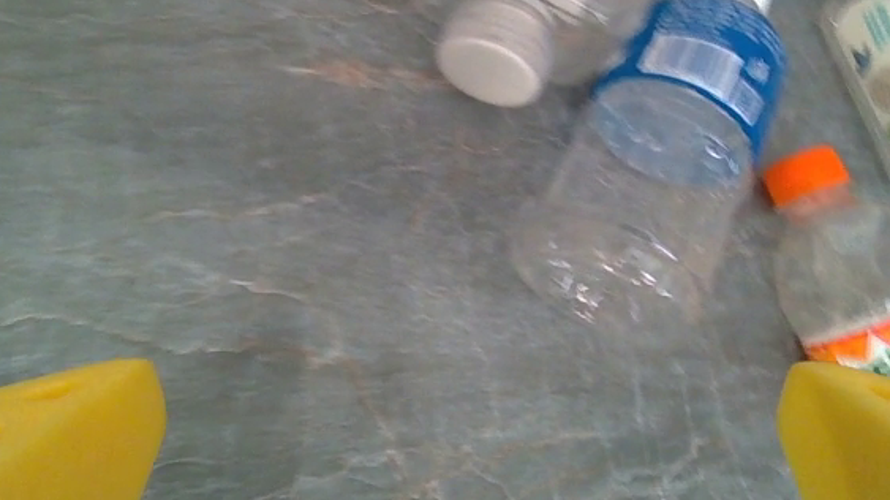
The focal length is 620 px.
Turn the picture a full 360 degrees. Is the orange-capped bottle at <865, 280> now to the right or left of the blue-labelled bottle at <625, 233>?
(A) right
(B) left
A
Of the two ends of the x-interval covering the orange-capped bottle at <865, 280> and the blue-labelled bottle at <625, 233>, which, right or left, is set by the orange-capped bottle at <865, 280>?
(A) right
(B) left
A
